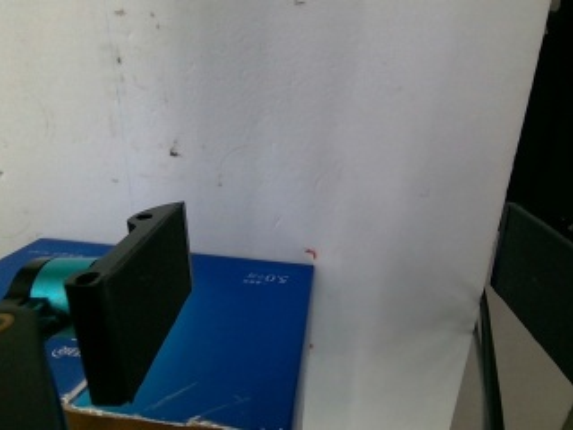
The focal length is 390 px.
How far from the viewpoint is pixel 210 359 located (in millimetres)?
223

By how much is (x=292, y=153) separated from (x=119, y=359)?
9.49 inches

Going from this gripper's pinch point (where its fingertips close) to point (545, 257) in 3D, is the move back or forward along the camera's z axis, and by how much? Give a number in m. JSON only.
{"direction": "back", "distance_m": 0.031}

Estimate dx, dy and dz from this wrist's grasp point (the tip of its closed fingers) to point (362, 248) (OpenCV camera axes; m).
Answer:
(0.047, 0.020, 0.206)

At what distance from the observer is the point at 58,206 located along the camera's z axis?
0.34 meters

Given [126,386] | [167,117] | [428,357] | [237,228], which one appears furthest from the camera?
[428,357]

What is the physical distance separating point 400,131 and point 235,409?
0.692ft

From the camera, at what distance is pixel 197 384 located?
8.06 inches

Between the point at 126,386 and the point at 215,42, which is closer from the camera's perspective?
the point at 126,386

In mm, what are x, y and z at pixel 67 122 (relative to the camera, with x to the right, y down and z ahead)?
(-172, -73, 314)

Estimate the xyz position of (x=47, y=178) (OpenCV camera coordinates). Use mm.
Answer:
(-199, -31, 334)

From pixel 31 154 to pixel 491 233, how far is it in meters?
0.38

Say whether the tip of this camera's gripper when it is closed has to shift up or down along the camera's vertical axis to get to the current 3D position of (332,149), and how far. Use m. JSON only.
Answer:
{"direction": "up", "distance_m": 0.057}

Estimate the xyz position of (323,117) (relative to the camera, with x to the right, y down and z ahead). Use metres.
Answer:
(0.027, -0.072, 0.286)

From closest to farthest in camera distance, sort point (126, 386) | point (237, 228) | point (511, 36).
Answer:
point (126, 386)
point (511, 36)
point (237, 228)

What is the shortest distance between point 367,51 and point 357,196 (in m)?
0.11

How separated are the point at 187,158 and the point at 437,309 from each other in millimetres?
246

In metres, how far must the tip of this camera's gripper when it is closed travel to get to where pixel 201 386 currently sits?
0.14

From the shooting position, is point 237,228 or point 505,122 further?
point 237,228

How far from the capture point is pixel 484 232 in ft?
0.99

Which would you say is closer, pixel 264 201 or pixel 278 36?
pixel 278 36

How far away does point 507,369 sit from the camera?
116.8cm

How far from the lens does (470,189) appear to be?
29.0 centimetres

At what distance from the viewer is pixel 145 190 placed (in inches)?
12.85

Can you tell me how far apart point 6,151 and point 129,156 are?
0.11m

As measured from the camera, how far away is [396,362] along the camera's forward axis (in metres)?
0.36

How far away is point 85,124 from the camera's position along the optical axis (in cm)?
31.2
